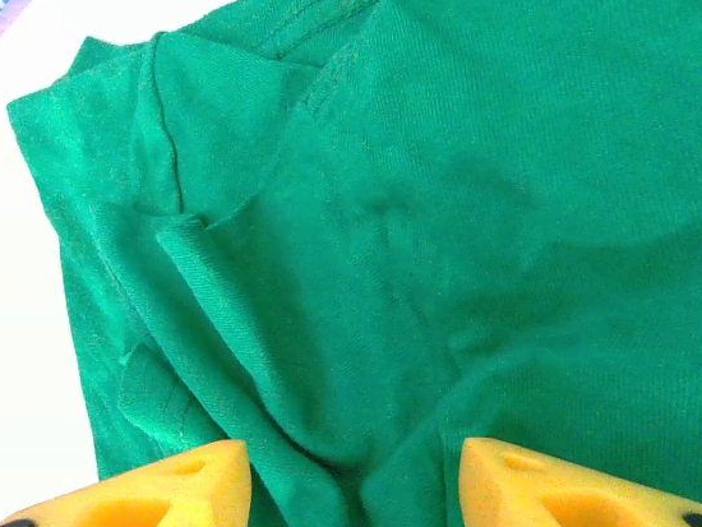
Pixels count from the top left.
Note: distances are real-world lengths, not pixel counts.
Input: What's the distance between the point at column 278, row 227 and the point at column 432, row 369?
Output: Looks like 5.2 centimetres.
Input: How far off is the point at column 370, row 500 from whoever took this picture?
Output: 10.6 centimetres from the camera.
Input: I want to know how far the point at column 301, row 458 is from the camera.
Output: I'd estimate 11.7 centimetres.
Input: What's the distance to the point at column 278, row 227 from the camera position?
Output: Roughly 12.5 centimetres from the viewpoint.
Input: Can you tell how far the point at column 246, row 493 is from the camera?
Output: Its depth is about 9.0 centimetres.
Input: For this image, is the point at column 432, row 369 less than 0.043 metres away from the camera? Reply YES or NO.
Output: NO
